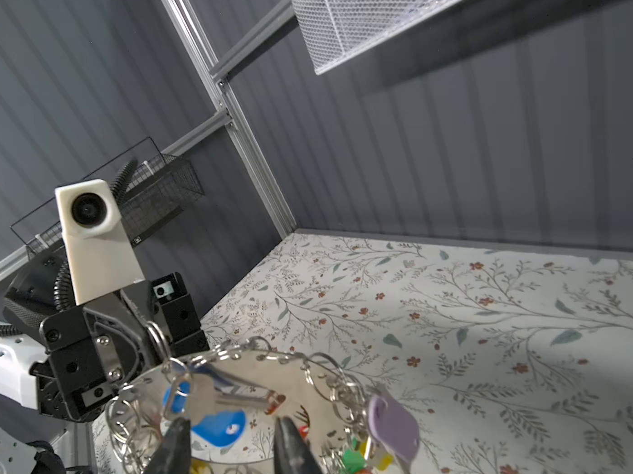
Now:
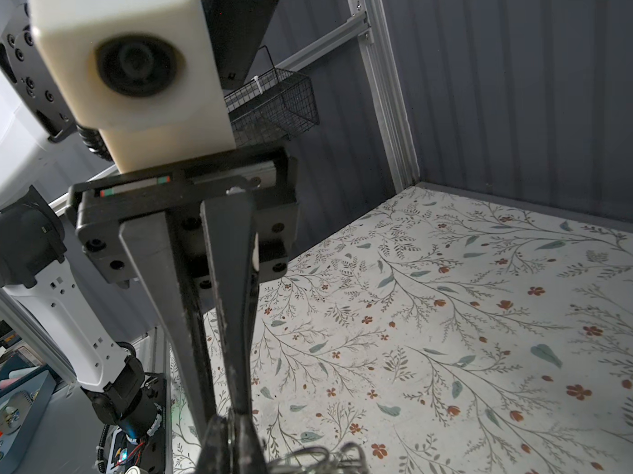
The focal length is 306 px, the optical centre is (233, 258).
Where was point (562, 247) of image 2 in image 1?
[389, 261]
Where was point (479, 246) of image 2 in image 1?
[341, 271]
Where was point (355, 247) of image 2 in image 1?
[256, 291]
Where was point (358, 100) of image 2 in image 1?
[236, 172]
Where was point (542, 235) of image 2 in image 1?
[377, 255]
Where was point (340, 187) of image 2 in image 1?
[236, 242]
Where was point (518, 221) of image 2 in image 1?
[362, 248]
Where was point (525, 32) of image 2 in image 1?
[329, 121]
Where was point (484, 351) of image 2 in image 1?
[356, 350]
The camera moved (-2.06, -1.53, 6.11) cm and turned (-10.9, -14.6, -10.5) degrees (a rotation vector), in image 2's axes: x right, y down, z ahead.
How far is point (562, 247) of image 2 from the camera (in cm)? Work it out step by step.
Same point in image 1: (389, 261)
Lens distortion: small
Without the rotation = (389, 261) rotated by (10.9, 14.6, 10.5) degrees = (508, 240)
Disparity in x = 508 − 562 = -54 px
Pixels from centre = 508 − 233 = 275 px
Depth = (focal length × move right − pixels from centre × move ahead) / disparity = (306 × (-2.06) − 275 × 6.11) / (-54) = (-630.36 − 1680.25) / (-54) = -2310.61 / (-54) = 42.8 cm
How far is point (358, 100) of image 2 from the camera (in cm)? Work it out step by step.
Same point in image 1: (236, 172)
Lens distortion: small, but non-square pixels can throw off triangulation
Estimated depth ≈ 74.1 cm
